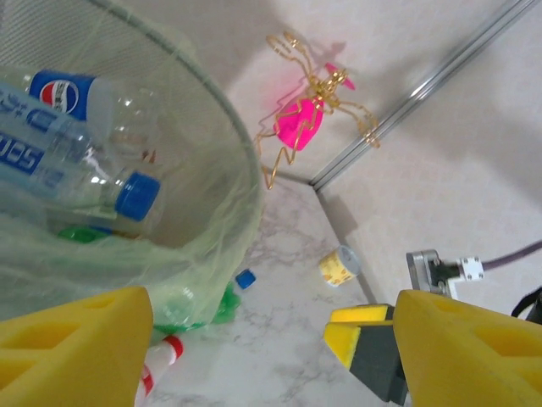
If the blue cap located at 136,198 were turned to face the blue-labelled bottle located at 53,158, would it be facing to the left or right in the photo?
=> left
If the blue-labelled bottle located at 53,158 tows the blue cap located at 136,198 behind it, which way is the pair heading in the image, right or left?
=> left
